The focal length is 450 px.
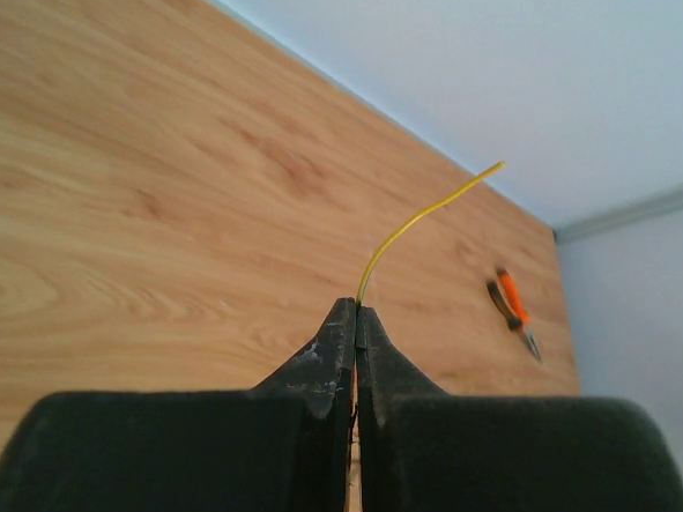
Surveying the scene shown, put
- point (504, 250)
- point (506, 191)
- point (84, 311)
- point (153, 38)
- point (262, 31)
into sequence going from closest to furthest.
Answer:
point (84, 311) → point (153, 38) → point (262, 31) → point (504, 250) → point (506, 191)

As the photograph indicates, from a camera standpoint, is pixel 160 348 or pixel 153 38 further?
pixel 153 38

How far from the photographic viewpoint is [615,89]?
0.61 metres

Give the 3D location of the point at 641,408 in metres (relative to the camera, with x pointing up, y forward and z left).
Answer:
(-0.288, 0.824, -0.567)

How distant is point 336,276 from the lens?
48.2cm

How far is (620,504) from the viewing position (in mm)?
29

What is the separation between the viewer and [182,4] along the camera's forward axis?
0.44 meters

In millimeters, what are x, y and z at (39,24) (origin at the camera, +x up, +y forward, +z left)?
(174, 343, 227)

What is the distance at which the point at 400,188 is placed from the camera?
0.61 metres

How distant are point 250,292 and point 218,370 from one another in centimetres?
7.3

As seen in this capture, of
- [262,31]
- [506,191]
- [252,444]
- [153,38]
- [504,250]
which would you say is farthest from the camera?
[506,191]

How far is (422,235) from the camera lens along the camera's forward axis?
614 mm

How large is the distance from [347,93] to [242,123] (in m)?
0.19

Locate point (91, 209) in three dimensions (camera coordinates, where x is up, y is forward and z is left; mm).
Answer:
(34, 333, 182)

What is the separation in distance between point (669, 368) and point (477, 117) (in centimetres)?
59.6

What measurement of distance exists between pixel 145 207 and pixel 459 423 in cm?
37.0

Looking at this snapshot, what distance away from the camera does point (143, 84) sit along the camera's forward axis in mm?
388

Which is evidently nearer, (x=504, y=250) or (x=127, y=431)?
(x=127, y=431)

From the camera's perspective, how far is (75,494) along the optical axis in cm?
3.1

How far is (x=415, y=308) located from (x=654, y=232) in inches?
24.85

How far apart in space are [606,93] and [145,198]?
0.61 m

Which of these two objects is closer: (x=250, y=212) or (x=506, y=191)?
(x=250, y=212)

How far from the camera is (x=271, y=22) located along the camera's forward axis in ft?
1.72
